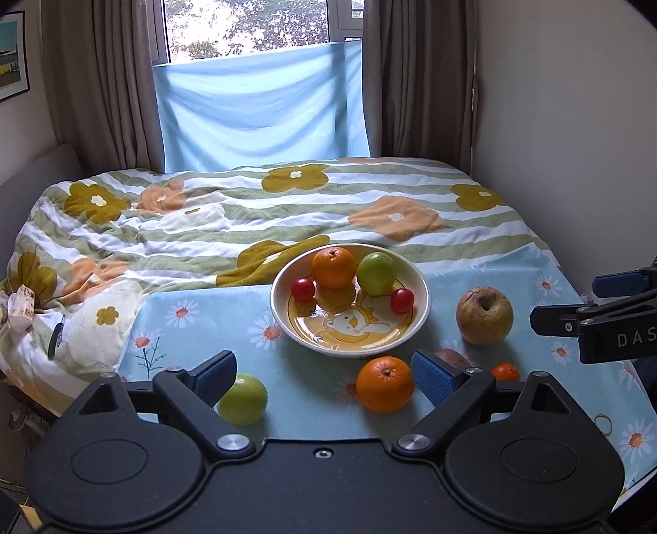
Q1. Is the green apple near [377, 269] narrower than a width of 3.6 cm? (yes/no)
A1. no

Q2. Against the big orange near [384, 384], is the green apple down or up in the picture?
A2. up

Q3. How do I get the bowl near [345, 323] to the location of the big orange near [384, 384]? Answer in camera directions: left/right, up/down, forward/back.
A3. right: 3.0 cm, down: 4.6 cm and back: 10.4 cm

